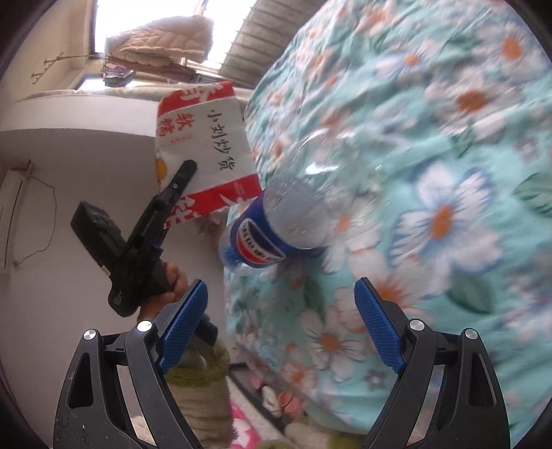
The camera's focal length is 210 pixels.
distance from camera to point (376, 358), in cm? About 10.8 cm.
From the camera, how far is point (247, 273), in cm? The depth is 29.1 cm.
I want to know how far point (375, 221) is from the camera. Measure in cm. 13.2 cm from the camera.
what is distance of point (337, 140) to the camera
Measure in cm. Roughly 18.0 cm from the viewpoint.
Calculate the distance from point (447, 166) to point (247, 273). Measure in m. Straight line: 0.265 m.
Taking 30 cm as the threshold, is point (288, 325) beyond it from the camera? no
